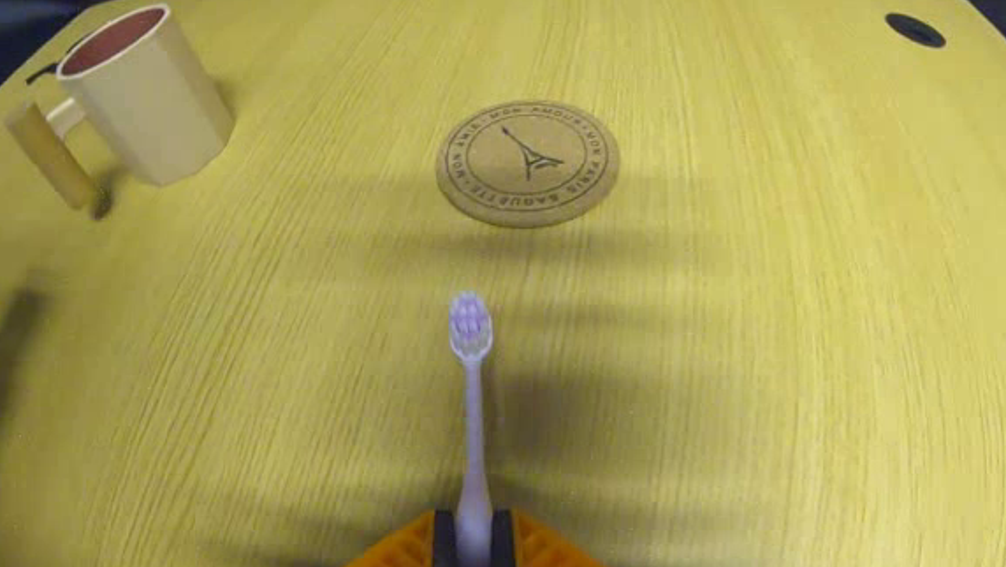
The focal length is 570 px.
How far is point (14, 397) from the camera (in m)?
0.235
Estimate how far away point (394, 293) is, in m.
0.239
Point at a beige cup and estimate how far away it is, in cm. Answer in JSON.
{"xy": [132, 74], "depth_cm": 23.9}
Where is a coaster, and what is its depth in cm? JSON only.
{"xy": [530, 154], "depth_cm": 27.4}
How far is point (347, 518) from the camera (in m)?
0.185
